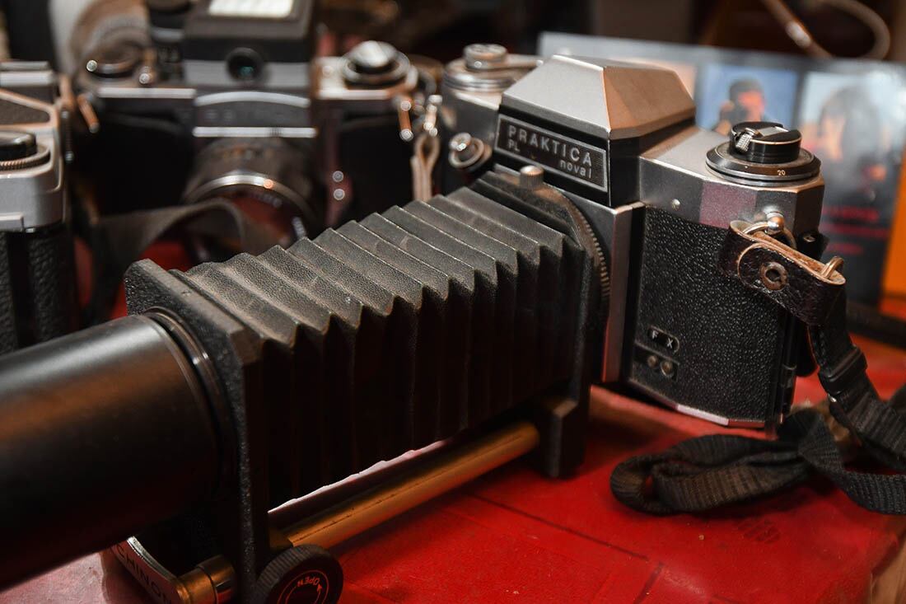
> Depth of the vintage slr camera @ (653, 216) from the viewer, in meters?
0.50 meters
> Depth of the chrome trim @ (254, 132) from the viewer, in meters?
0.63 meters
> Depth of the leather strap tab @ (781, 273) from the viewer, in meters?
0.47 meters
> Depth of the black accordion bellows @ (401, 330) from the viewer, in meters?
0.47 meters
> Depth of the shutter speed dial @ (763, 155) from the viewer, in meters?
0.48 meters
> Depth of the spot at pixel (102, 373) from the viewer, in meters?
0.42 meters
